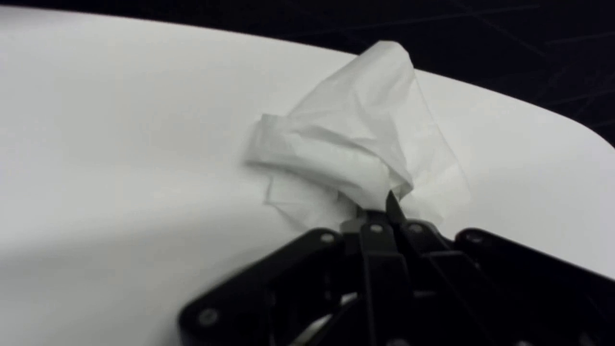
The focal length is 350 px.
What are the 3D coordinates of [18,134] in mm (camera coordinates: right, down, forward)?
(-114, -16, 138)

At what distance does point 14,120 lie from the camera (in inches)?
5.40

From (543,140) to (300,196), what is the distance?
154mm

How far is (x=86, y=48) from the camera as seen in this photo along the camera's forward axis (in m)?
0.141

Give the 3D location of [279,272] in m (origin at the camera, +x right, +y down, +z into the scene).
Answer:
(-0.009, 0.028, 0.102)

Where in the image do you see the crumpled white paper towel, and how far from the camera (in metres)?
(346, 129), 0.158 metres

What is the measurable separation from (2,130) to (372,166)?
14.9 cm

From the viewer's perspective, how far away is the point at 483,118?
7.79 inches

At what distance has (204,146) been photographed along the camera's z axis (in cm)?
15.9

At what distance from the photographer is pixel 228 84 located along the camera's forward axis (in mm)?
157

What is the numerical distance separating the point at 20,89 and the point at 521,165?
9.85 inches

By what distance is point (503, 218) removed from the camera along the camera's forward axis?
0.695 ft

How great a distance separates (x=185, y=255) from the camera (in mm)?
163

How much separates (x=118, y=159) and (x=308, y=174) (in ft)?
0.268

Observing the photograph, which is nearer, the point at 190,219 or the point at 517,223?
the point at 190,219

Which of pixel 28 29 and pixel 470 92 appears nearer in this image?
pixel 28 29

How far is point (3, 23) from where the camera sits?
0.132 m

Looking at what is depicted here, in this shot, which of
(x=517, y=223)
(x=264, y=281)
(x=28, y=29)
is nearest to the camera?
(x=264, y=281)
